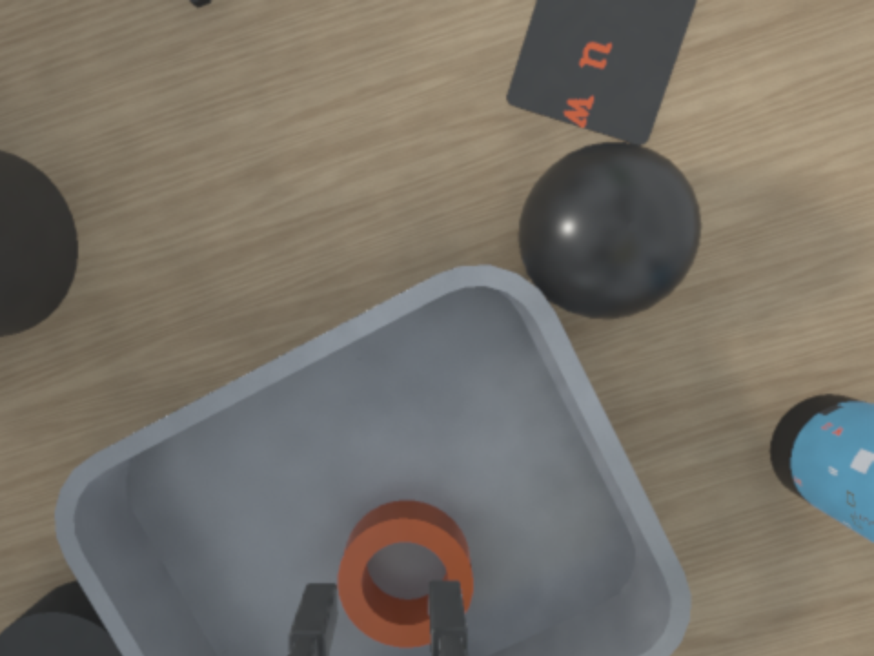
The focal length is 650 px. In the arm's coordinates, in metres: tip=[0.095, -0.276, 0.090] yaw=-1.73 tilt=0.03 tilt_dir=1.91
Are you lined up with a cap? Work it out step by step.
Cap: at (59, 655)
Where the gripper would land: (399, 490)
Gap right in the picture: about -0.126 m
Gap up in the picture: about -0.054 m
Picture right, in the arm's axes = (cos(yaw), sin(yaw)) = (cos(-1.73), sin(-1.73)) = (-0.159, -0.987)
Picture up, in the arm's axes = (-sin(yaw), cos(yaw)) = (0.987, -0.159)
Move = gap right * picture right + gap up * picture up = -0.126 * (-0.159, -0.987) + (-0.054) * (0.987, -0.159) = (-0.033, 0.133) m
Goal = tip + move = (0.095, -0.276) + (-0.033, 0.133) = (0.062, -0.143) m
Length of the move = sqrt((-0.033)^2 + 0.133^2) = 0.137 m
Lined up (within 0.02 m)? 0.137 >= 0.02, so no
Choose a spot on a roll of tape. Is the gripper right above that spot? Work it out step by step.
Roll of tape: at (381, 605)
Where the gripper would land: (399, 490)
Gap right in the picture: about -0.008 m
Gap up in the picture: about -0.041 m
Picture right, in the arm's axes = (cos(yaw), sin(yaw)) = (cos(-1.73), sin(-1.73)) = (-0.159, -0.987)
Picture up, in the arm's axes = (-sin(yaw), cos(yaw)) = (0.987, -0.159)
Move = gap right * picture right + gap up * picture up = -0.008 * (-0.159, -0.987) + (-0.041) * (0.987, -0.159) = (-0.039, 0.014) m
Goal = tip + move = (0.095, -0.276) + (-0.039, 0.014) = (0.056, -0.262) m
Length of the move = sqrt((-0.039)^2 + 0.014^2) = 0.041 m
Lined up (within 0.02 m)? 0.041 >= 0.02, so no
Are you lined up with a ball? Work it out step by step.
Ball: at (609, 230)
Where the gripper would land: (399, 490)
Gap right in the picture: about 0.065 m
Gap up in the picture: about 0.094 m
Picture right, in the arm's axes = (cos(yaw), sin(yaw)) = (cos(-1.73), sin(-1.73)) = (-0.159, -0.987)
Picture up, in the arm's axes = (-sin(yaw), cos(yaw)) = (0.987, -0.159)
Move = gap right * picture right + gap up * picture up = 0.065 * (-0.159, -0.987) + 0.094 * (0.987, -0.159) = (0.082, -0.079) m
Goal = tip + move = (0.095, -0.276) + (0.082, -0.079) = (0.177, -0.355) m
Length of the move = sqrt(0.082^2 + (-0.079)^2) = 0.114 m
Lined up (within 0.02 m)? 0.114 >= 0.02, so no
